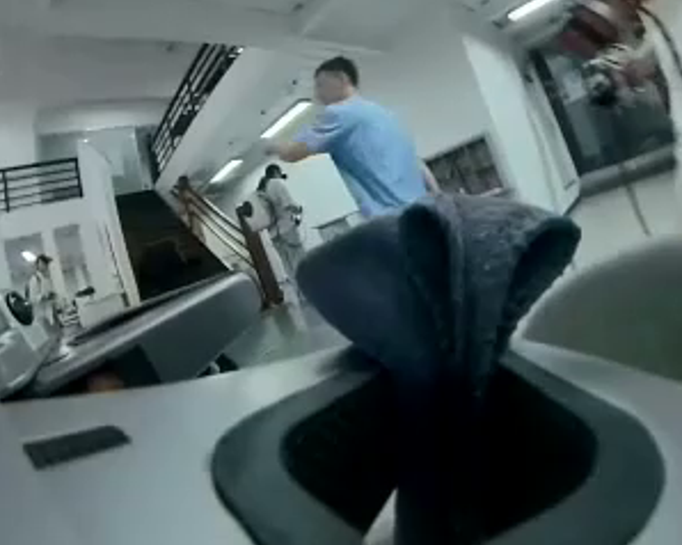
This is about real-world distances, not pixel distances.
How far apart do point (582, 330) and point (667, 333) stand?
6.7cm

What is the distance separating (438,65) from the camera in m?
3.065

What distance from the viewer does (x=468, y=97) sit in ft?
9.705

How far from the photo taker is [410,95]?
345.2cm

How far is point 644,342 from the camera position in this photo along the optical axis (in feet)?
0.658

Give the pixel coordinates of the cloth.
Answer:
(435, 280)

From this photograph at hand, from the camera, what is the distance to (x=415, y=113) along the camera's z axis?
11.442 feet

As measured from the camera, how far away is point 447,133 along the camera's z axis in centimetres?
328.2

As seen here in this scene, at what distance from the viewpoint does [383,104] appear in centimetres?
378.3

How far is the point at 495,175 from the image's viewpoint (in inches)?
117.85

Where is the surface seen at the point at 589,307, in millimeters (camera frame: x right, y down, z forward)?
(191, 40, 234)

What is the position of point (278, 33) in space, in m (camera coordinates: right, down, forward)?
(-0.676, -2.019, 2.622)
